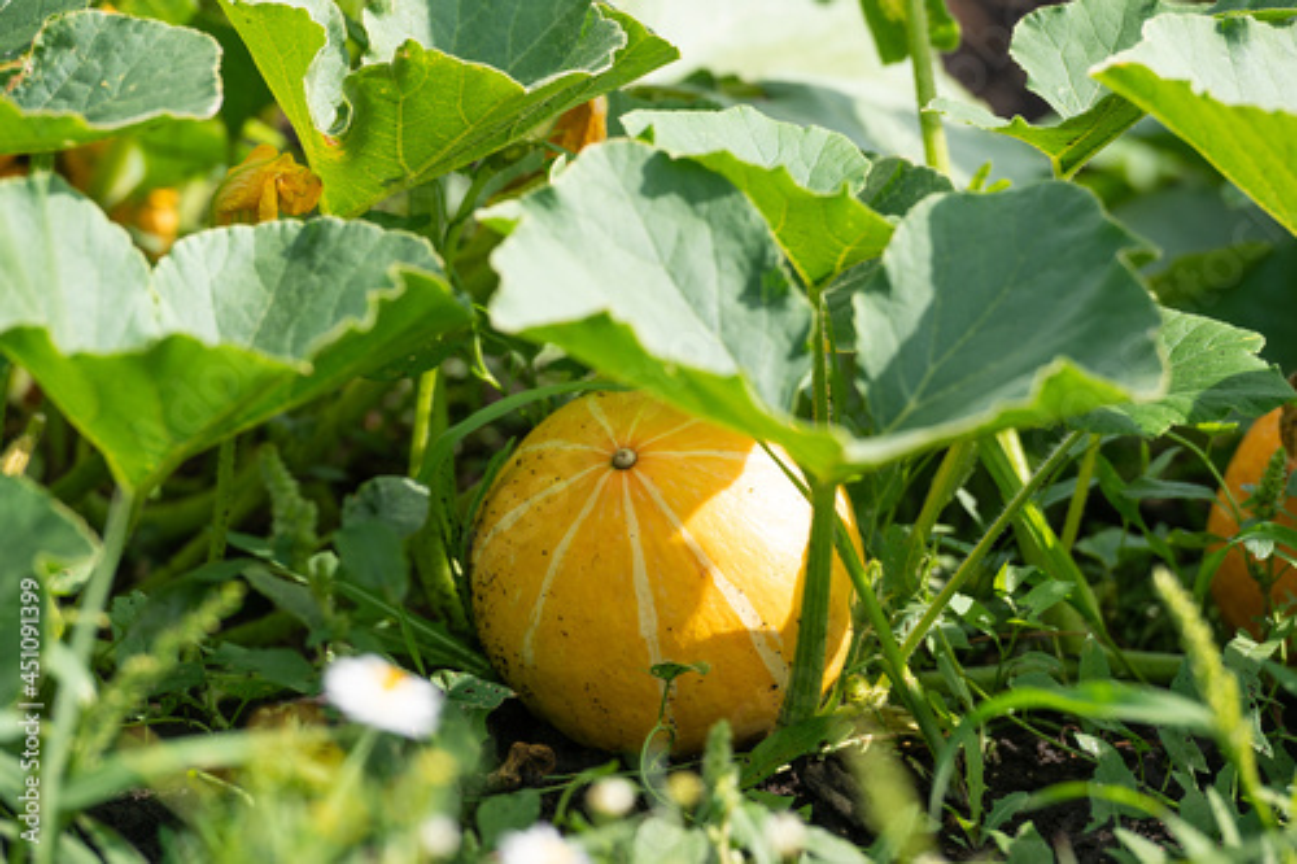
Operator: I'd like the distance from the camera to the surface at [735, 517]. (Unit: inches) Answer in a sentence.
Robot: Measured from the camera, the surface at [735, 517] is 37.7 inches away.
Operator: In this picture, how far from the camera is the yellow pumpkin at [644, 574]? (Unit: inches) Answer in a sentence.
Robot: The yellow pumpkin at [644, 574] has a depth from the camera of 37.2 inches.
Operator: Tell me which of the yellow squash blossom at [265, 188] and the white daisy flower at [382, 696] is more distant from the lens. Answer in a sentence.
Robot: In this photo, of the yellow squash blossom at [265, 188] and the white daisy flower at [382, 696], the more distant one is the yellow squash blossom.
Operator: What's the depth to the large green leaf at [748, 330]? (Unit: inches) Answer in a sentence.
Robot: The distance between the lens and the large green leaf at [748, 330] is 32.7 inches.
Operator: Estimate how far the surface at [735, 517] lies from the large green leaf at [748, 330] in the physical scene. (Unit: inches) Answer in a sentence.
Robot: Measured in 3D, the distance from the large green leaf at [748, 330] to the surface at [735, 517] is 5.9 inches.
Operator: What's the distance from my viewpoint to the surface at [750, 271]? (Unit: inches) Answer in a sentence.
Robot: The range from the camera to the surface at [750, 271] is 33.2 inches.
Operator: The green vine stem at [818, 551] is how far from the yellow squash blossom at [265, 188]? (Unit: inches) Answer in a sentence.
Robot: Going straight from the yellow squash blossom at [265, 188] to the green vine stem at [818, 551] covers 12.9 inches.
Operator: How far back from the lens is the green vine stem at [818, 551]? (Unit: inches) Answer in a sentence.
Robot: Relative to the camera, the green vine stem at [818, 551] sits at a depth of 34.6 inches.
